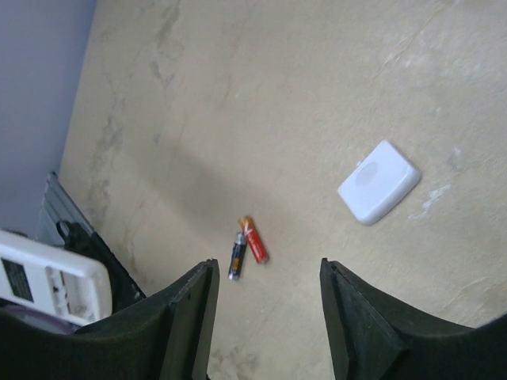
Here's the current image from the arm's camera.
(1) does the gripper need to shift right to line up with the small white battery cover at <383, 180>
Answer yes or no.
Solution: Yes
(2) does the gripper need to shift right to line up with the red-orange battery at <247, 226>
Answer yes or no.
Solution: No
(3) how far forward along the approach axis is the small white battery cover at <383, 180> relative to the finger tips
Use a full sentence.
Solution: Along the gripper's pointing direction, the small white battery cover at <383, 180> lies ahead of the fingertips by 3in.
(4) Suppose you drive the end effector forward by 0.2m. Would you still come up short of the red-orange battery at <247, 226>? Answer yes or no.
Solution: No
